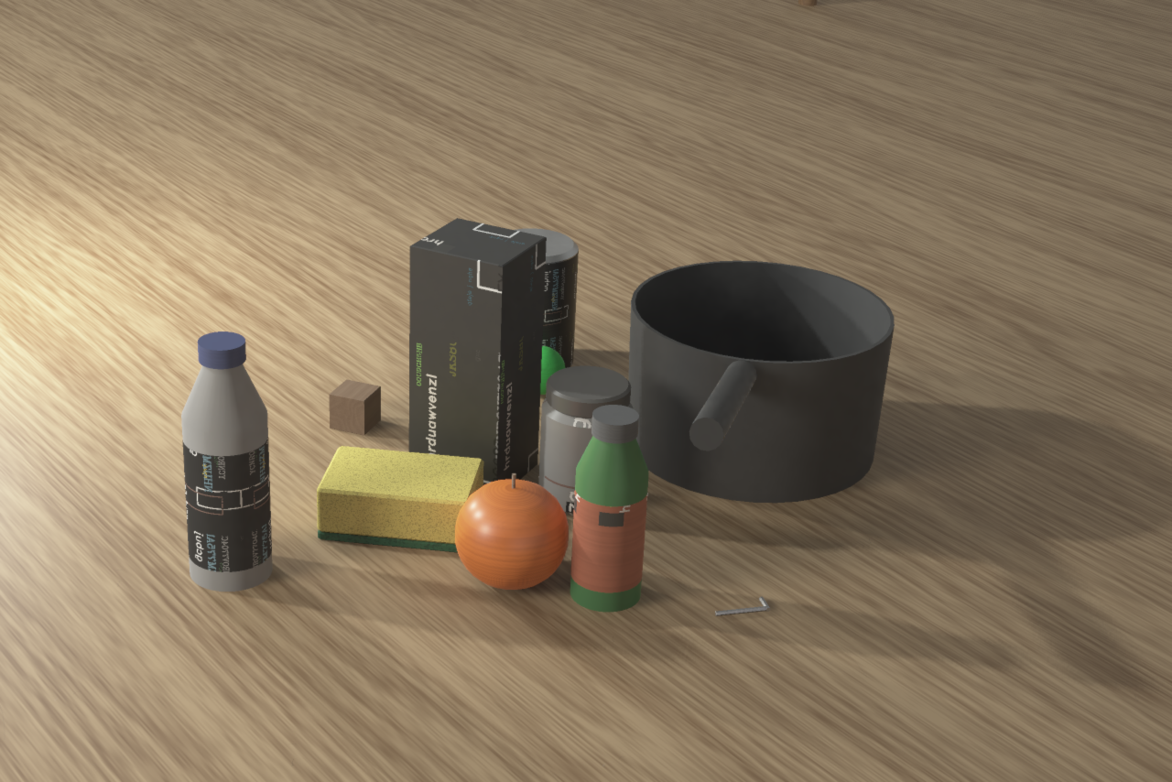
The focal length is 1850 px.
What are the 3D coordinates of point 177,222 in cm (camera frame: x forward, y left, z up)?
(184.3, 40.7, 16.8)

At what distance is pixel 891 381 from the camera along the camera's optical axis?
5.168ft

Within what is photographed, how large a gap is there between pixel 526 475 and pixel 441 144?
80.5 cm

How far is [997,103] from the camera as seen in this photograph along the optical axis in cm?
236.6

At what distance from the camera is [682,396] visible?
135.4 cm

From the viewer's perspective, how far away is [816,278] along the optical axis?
1.485m

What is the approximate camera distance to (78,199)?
1.890m

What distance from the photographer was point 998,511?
137.3 centimetres

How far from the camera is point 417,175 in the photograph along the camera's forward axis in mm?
2006

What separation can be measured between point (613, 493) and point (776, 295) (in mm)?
376

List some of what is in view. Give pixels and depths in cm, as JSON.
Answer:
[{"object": "box", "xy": [477, 345], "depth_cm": 130.7}, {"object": "hex key", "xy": [745, 610], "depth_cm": 122.8}]

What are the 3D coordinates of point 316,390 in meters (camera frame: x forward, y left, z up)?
(1.508, 0.220, 0.000)

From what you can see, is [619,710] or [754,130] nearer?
[619,710]

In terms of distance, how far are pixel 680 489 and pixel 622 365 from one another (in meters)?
0.222

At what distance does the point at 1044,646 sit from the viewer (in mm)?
1208

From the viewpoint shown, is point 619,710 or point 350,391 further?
point 350,391

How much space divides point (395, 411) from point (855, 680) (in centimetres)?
48.1

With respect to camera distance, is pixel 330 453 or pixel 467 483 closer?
pixel 467 483
